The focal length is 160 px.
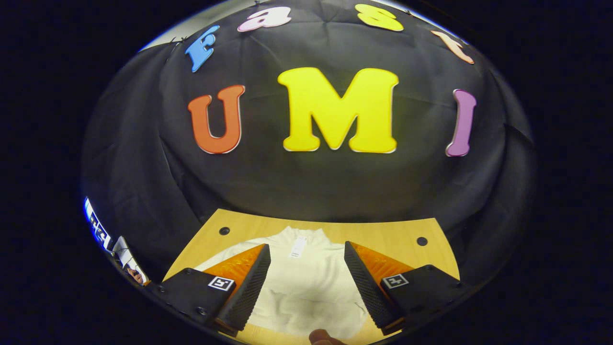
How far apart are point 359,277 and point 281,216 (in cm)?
65.8

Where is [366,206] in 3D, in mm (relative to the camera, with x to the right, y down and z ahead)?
(252, 146, 610)

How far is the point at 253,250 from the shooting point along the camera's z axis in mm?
126

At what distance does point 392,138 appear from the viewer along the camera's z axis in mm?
446

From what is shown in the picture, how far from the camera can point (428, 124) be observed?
0.390 meters

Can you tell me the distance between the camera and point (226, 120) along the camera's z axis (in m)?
0.497

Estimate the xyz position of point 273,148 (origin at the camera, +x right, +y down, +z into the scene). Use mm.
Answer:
(-121, -111, 532)

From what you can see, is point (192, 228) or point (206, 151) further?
point (192, 228)

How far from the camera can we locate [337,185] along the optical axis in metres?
0.574

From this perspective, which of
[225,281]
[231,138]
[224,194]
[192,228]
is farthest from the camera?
[192,228]

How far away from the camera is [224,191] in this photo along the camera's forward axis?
69.4cm

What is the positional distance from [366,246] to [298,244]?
0.270m

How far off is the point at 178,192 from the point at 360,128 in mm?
1098

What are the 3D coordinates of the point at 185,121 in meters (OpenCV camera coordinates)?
(-0.577, -0.293, 0.516)

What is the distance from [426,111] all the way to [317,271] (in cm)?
72.0

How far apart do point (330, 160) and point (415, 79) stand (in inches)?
18.65

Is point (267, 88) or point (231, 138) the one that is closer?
point (267, 88)

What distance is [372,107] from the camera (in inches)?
16.12

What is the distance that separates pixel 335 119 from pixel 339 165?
0.591 feet

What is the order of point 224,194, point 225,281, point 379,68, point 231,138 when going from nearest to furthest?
point 225,281 < point 379,68 < point 231,138 < point 224,194

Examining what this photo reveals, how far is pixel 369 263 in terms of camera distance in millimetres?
97

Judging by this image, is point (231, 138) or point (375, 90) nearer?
point (375, 90)

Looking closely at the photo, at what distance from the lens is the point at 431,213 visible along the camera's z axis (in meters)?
0.579
